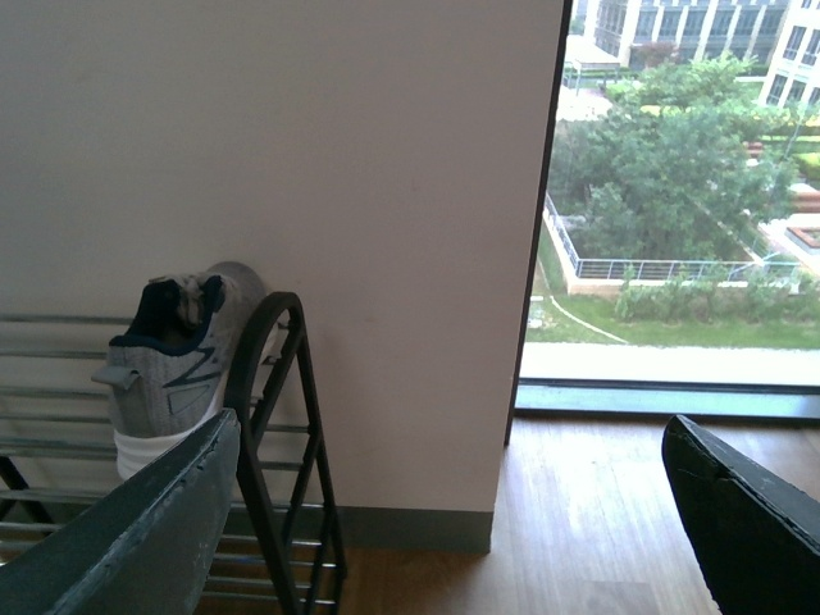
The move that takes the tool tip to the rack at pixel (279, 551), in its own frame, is 123 millimetres to the left, 332 millimetres down and 203 millimetres forward.
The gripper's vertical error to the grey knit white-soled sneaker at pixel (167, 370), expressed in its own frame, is 156 millimetres down.
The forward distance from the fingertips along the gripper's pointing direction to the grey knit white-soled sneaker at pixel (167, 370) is 229 millimetres.
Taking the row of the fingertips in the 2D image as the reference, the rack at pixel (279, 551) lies below it.
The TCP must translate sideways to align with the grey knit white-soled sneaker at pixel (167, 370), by 190 millimetres to the left.
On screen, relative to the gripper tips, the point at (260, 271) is higher.
